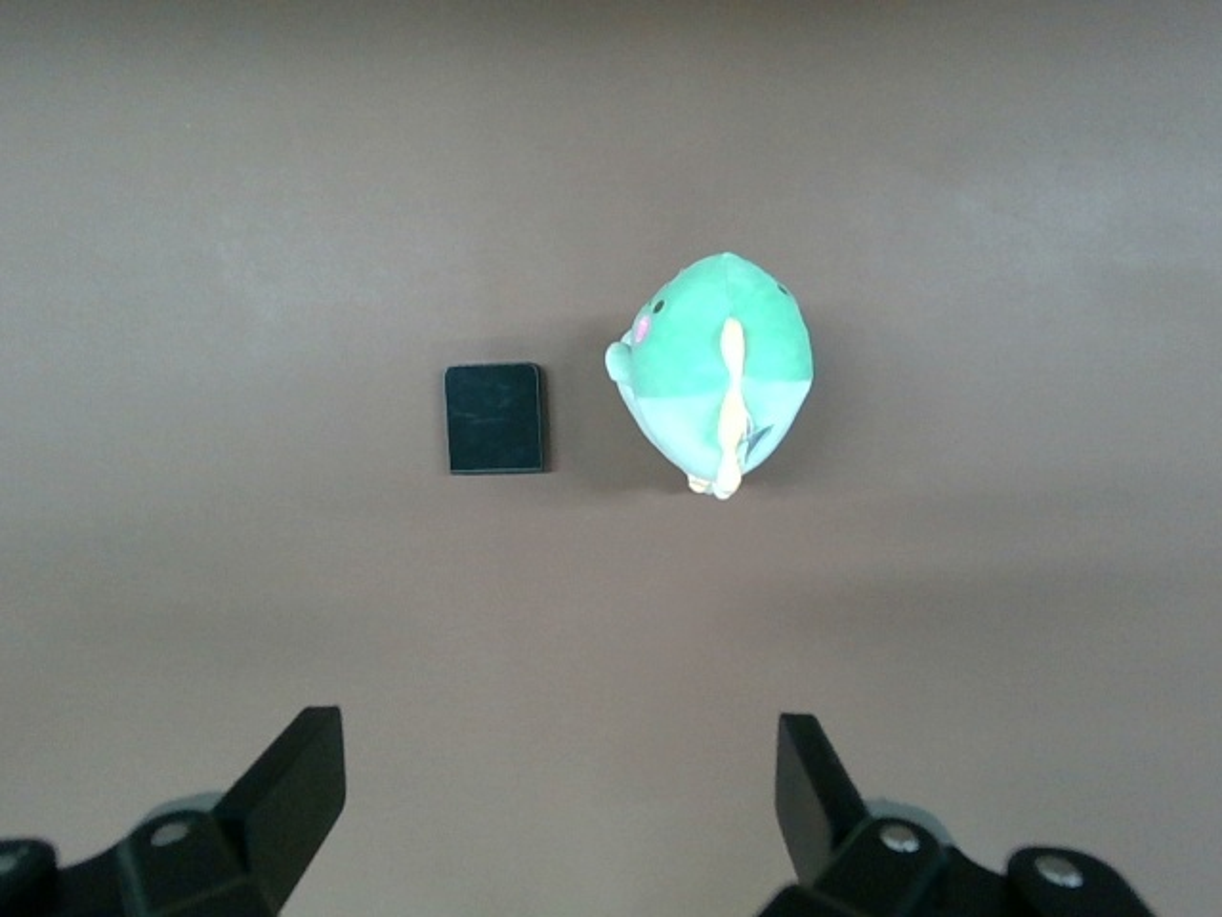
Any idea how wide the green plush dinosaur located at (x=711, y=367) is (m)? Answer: 0.112 m
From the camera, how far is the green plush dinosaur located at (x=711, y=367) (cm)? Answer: 38.7 cm
